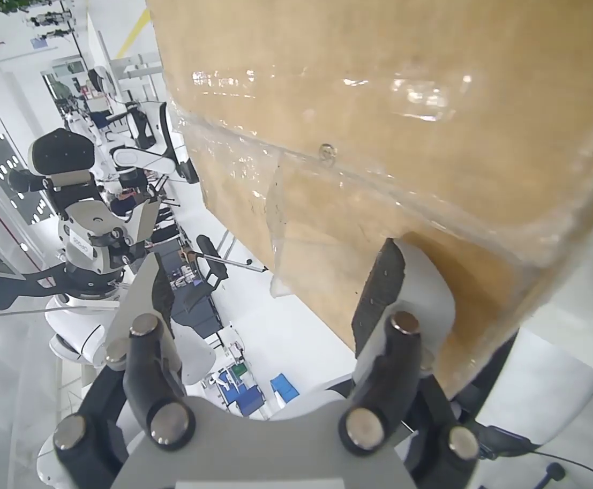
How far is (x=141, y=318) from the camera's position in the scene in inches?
3.12

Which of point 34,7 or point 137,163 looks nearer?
point 137,163

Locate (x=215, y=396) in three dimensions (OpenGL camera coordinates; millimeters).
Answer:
(-1600, -2946, -4731)

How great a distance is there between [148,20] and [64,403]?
6.511 meters

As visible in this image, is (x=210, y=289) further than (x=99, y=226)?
Yes

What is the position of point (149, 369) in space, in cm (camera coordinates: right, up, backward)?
(-4.1, -3.4, -6.6)

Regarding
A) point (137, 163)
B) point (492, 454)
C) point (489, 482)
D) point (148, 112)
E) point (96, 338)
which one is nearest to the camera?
point (96, 338)

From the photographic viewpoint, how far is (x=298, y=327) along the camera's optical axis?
2479 millimetres

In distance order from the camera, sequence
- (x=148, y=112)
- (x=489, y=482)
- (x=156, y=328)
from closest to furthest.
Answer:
1. (x=156, y=328)
2. (x=489, y=482)
3. (x=148, y=112)

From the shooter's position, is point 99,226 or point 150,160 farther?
point 150,160

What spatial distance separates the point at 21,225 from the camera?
5.116m

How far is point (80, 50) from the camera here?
448.7cm

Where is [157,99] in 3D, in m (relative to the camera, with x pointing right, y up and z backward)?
(-1.674, 1.741, -2.897)

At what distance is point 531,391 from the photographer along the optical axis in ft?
1.701

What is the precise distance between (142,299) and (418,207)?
10.6cm

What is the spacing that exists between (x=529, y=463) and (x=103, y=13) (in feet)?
19.994

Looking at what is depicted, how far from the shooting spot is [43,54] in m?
4.361

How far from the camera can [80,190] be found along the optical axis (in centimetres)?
23.9

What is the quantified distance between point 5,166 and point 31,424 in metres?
5.218

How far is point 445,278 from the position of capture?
0.097m

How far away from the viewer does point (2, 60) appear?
3.962m

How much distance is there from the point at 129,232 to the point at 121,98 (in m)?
1.930
